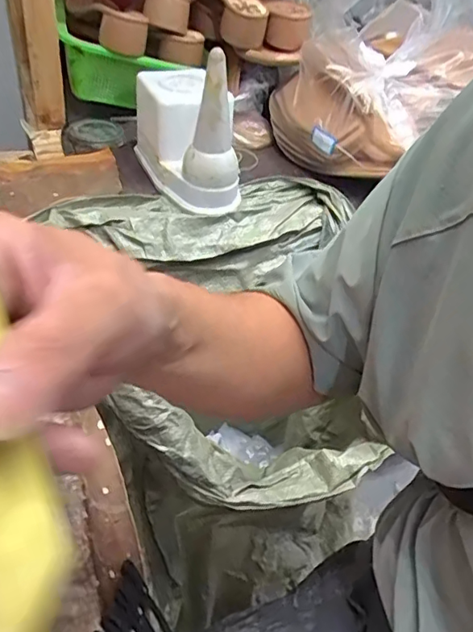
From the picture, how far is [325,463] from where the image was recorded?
0.653 metres

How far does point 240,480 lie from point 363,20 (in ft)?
2.537

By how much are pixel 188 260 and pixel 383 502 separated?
0.783 metres

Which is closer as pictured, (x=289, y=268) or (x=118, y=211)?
(x=289, y=268)

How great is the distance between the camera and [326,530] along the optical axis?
0.811 metres

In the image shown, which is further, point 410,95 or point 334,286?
point 410,95

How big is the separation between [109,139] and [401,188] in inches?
22.72

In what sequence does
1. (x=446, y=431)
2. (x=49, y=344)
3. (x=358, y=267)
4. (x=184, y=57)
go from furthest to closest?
1. (x=184, y=57)
2. (x=358, y=267)
3. (x=446, y=431)
4. (x=49, y=344)

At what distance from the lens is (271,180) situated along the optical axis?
0.713 meters

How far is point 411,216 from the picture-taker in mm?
290

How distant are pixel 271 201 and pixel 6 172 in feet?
1.143

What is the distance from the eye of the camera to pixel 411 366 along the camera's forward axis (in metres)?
0.294

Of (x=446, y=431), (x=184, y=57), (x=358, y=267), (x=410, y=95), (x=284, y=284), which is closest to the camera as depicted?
(x=446, y=431)

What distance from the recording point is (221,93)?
581mm

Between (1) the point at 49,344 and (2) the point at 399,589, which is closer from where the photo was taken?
(1) the point at 49,344

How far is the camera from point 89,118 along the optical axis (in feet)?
2.620

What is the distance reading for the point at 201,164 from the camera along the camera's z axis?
623 mm

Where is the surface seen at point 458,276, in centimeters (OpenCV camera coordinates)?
(11.1, -2.0, 26.8)

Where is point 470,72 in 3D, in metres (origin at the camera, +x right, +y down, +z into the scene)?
(0.325, -0.338, 0.743)

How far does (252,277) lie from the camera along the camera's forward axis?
0.667m

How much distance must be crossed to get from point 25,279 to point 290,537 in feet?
2.271

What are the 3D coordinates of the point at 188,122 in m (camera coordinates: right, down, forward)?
(-0.060, -0.240, 0.664)

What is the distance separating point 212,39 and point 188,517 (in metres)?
0.697
